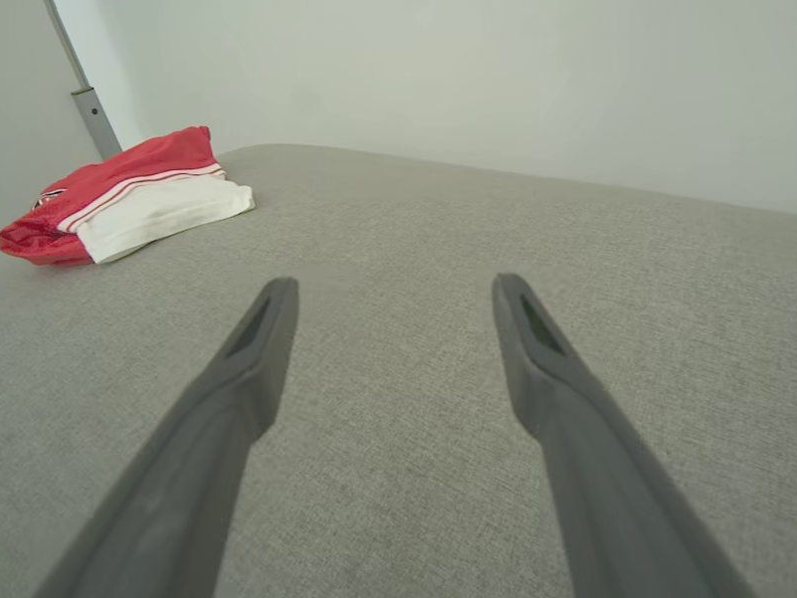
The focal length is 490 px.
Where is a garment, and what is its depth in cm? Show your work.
Pixel: (135, 198)
Opposite edges: (1, 248), (220, 167)
Span in pixels = √((220 − 1)² + (248 − 167)²) = 233 px
Real span ≈ 20.1 cm
Depth = focal length × real span / span in pixels = 490 × 20.1 / 233 = 42.3 cm
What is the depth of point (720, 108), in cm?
46.5
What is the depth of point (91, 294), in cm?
35.2
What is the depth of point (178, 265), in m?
0.362
